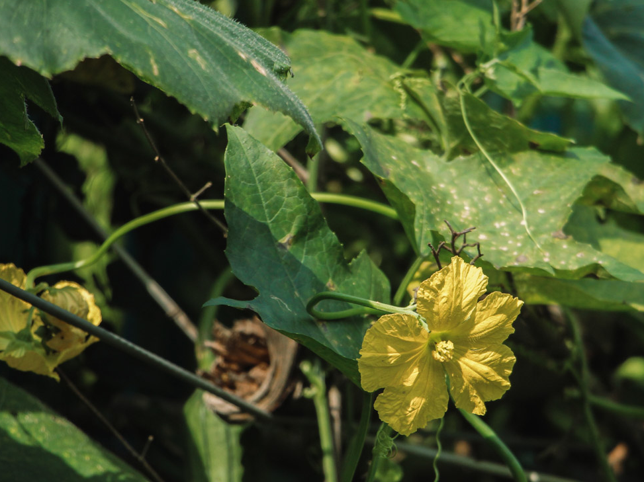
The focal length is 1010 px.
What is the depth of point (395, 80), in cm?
53.8
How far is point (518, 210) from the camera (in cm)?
48.6
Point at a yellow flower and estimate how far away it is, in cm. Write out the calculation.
Location: (441, 349)
Endpoints: (379, 412), (498, 292)
Apparent span = sqrt((498 - 379)^2 + (412 - 292)^2) = 169 px
Actual span: about 6.6 cm
Depth = focal length * actual span / apparent span = 1010 * 6.6 / 169 = 39.4 cm
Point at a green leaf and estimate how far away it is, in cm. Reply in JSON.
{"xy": [493, 199], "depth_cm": 49.0}
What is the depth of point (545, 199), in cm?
49.1
